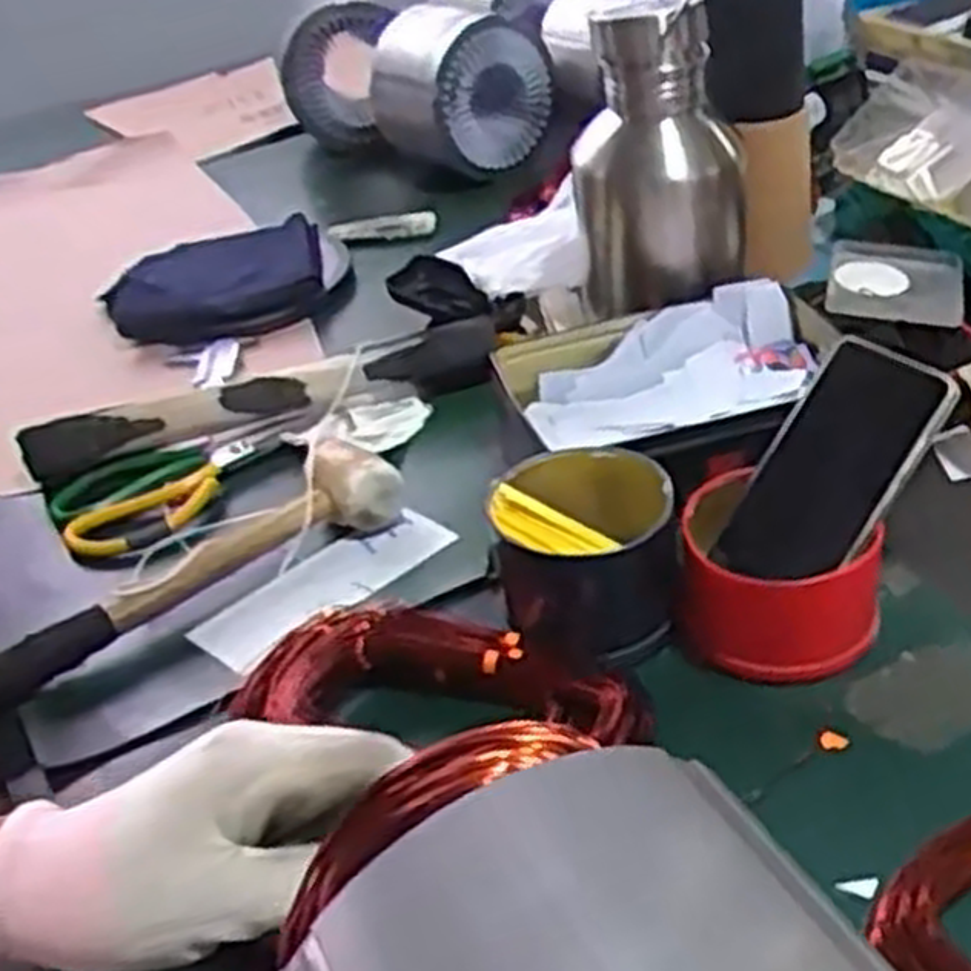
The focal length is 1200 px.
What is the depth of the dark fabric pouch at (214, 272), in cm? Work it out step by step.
Opposite edges: (109, 318), (323, 261)
Physical size parallel to the image plane ≈ 19.2 cm
Size in the image = √((323 − 109)² + (318 − 261)²) = 221 px
Distance = focal length × physical size / size in the image = 1200 × 19.2 / 221 = 104.3 cm
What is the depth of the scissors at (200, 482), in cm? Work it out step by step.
Opposite edges: (60, 534), (299, 412)
Physical size parallel to the image plane ≈ 17.6 cm
Size in the image = √((299 − 60)² + (534 − 412)²) = 268 px
Distance = focal length × physical size / size in the image = 1200 × 17.6 / 268 = 78.8 cm
